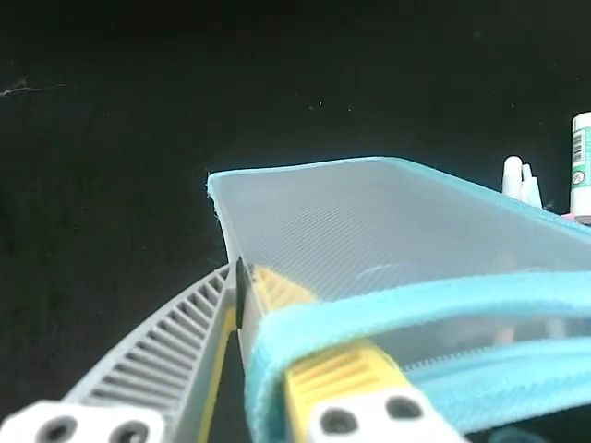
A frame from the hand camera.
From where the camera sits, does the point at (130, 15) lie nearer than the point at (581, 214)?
no
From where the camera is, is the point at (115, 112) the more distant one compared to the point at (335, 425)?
yes
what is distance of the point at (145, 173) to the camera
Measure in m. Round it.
approx. 0.36m
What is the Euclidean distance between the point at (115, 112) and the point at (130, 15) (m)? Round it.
approx. 0.10m
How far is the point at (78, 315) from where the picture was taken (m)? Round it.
approx. 0.32m
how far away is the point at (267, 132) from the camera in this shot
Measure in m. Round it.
approx. 0.36m
